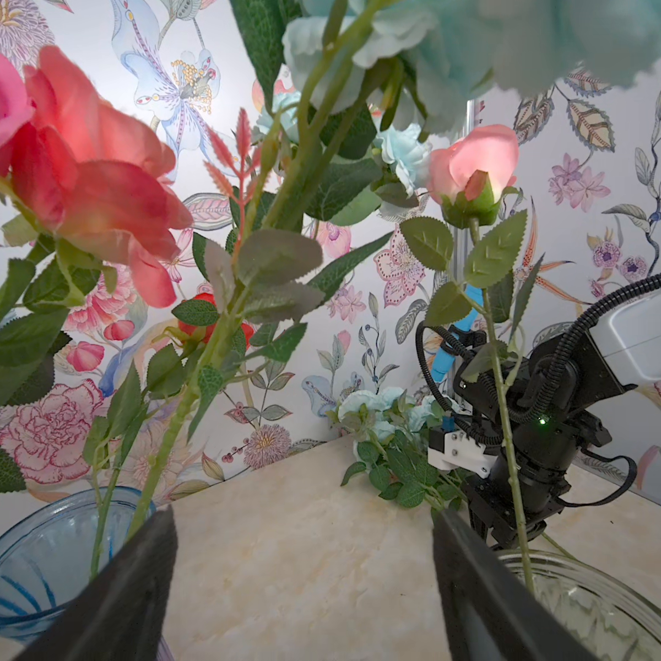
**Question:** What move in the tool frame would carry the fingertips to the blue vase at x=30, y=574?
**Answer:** Left by 173 mm, down by 149 mm, forward by 78 mm.

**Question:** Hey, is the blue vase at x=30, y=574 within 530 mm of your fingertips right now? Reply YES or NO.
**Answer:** YES.

